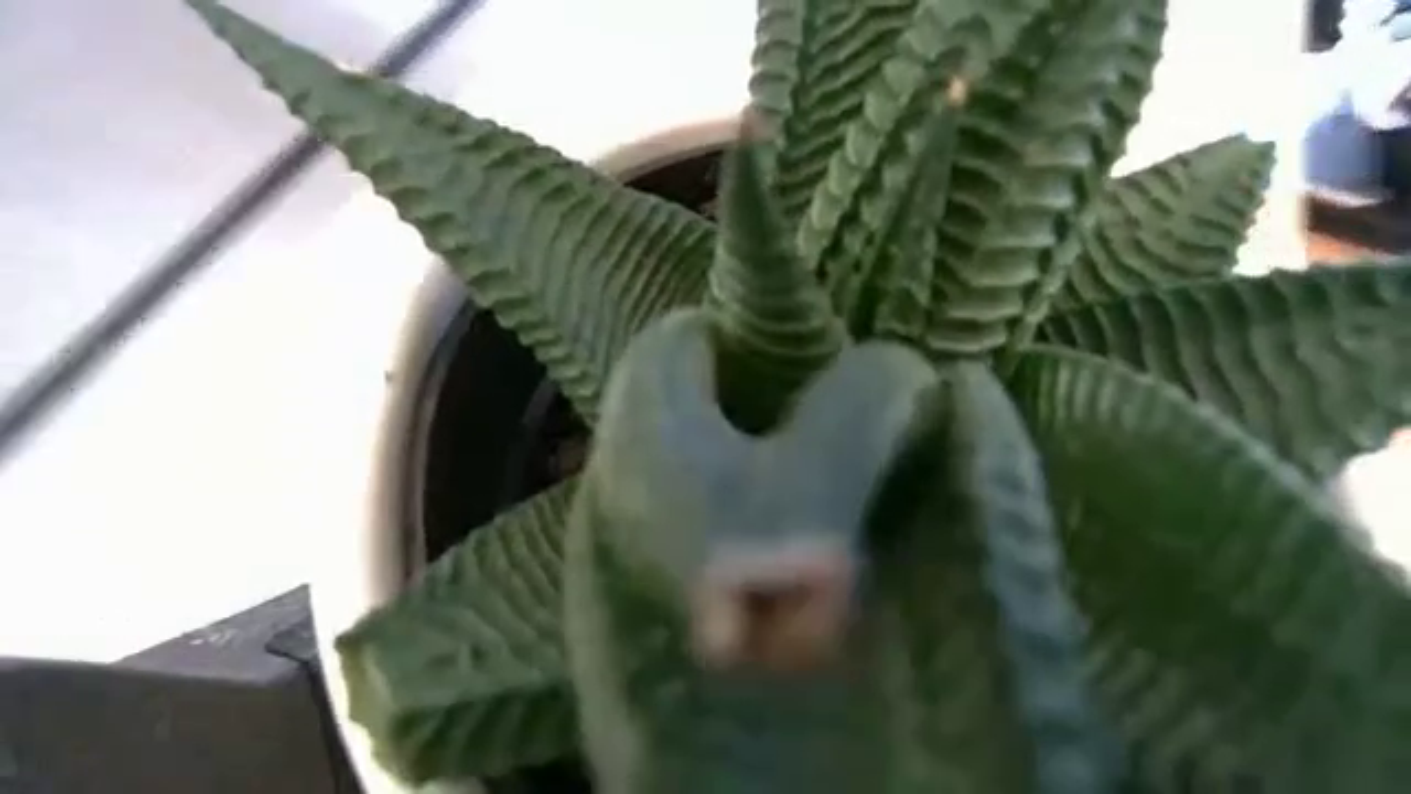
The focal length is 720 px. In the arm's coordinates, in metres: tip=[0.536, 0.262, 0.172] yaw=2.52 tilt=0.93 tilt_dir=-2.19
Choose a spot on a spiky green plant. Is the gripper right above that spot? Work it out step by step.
Spiky green plant: at (942, 552)
Going straight down, the gripper lands at: (777, 528)
Gap right in the image ≈ 0.009 m
Gap up in the image ≈ -0.023 m
Image right, in the arm's axes = (cos(yaw), sin(yaw)) = (cos(2.52), sin(2.52)) = (-0.813, 0.582)
Image up, in the arm's axes = (-sin(yaw), cos(yaw)) = (-0.582, -0.813)
Move = gap right × image right + gap up × image up = 0.009 × (-0.813, 0.582) + (-0.023) × (-0.582, -0.813) = (0.006, 0.024) m
Goal = tip + move = (0.536, 0.262) + (0.006, 0.024) = (0.542, 0.286) m
Distance to move = √(0.006² + 0.024²) = 0.025 m
Lined up (within 0.02 m)? 0.025 ≥ 0.02, so no
